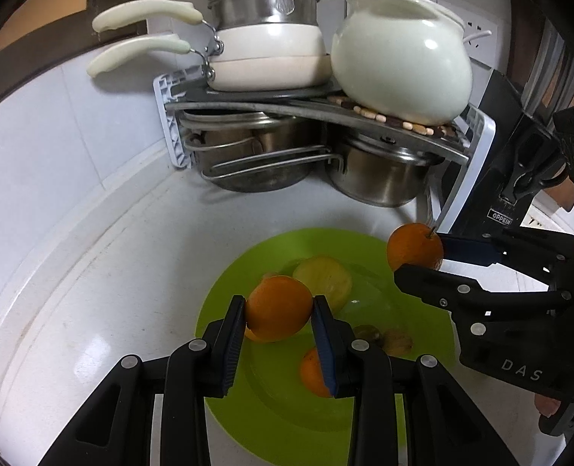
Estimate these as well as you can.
### Where along the depth axis is the small orange near (279,308), counting from the camera in millimeters?
102 millimetres or so.

### How far would I have to move to get from the pot rack near (319,110) to the green plate near (281,421) in a straight line in millimeters?
About 260 millimetres, straight-line.

### Depth-wise, the green plate near (281,421) or the spot at (212,204): which comes first?
the green plate near (281,421)

### Who's farther from the camera here, the spot at (387,271) or the spot at (328,285)?
The spot at (387,271) is the more distant one.

### Who is nearer to the camera, the spot at (256,299) or the pot rack near (319,110)?
Going with the spot at (256,299).

### Is the distance from the camera to the spot at (411,63) smaller than the distance from the camera to the spot at (276,204)?
Yes.

### What's the depth to the spot at (373,51) in millimeters?
Roughly 139 millimetres.

